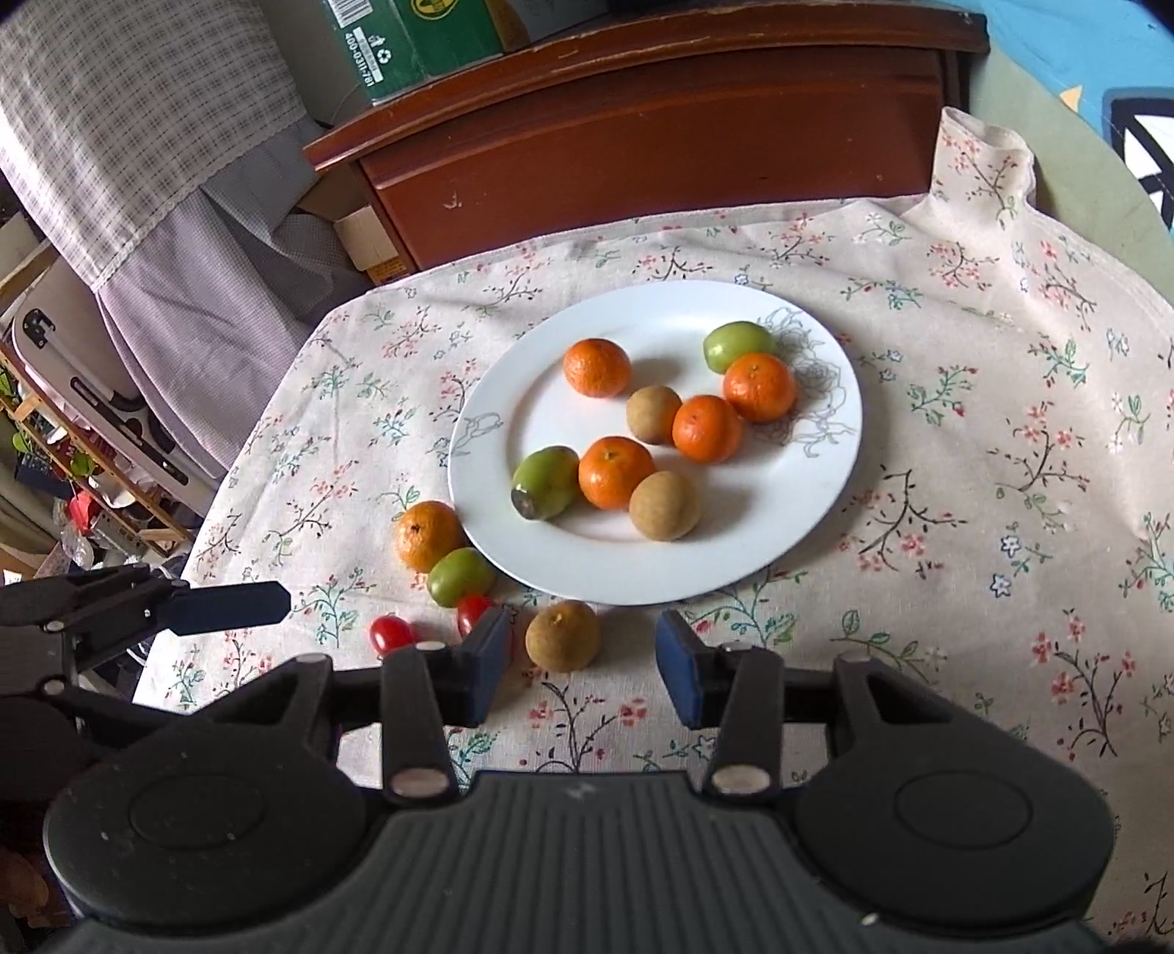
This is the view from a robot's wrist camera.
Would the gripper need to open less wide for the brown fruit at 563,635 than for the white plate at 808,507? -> yes
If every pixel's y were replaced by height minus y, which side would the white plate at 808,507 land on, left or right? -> right
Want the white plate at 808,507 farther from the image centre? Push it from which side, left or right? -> left
